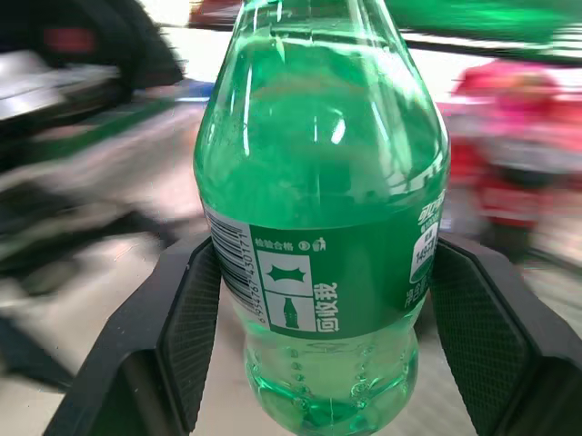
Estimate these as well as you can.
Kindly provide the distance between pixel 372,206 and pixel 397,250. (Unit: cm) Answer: 1.2cm
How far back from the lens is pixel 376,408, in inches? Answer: 3.8in
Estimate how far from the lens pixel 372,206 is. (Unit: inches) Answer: 2.6in
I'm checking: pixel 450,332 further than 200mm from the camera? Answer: no
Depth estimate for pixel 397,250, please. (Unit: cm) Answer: 7.0cm
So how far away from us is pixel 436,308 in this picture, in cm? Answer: 8.8cm
